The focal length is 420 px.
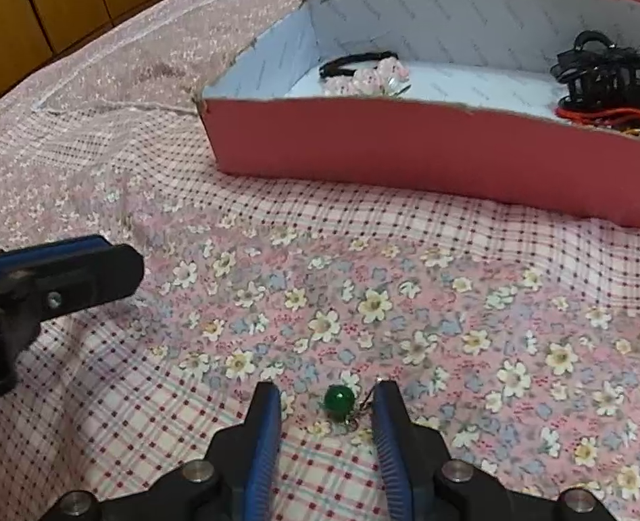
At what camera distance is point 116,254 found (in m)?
0.126

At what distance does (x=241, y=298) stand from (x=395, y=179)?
3.32 inches

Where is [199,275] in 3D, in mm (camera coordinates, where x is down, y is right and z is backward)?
(6, -51, -171)

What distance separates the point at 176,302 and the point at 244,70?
14.1 centimetres

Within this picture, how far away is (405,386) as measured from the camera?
12.3cm

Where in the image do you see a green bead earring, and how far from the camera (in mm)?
(340, 398), 121 mm

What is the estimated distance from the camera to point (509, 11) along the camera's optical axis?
229 mm

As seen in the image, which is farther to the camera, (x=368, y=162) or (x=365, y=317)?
(x=368, y=162)

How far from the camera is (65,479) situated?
0.369 feet

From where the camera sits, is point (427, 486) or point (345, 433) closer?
point (427, 486)

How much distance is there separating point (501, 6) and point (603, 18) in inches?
2.90

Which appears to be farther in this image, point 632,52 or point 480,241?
point 632,52

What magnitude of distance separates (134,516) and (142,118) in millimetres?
265

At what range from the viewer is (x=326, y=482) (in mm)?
107

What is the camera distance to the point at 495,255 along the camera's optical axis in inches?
5.72

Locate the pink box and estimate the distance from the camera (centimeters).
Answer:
[458, 157], 15.7 centimeters

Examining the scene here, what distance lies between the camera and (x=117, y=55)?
17.01 inches

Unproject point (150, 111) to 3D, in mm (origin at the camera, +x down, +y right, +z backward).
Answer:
(-116, -130, -287)

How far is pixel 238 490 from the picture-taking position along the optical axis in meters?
0.072
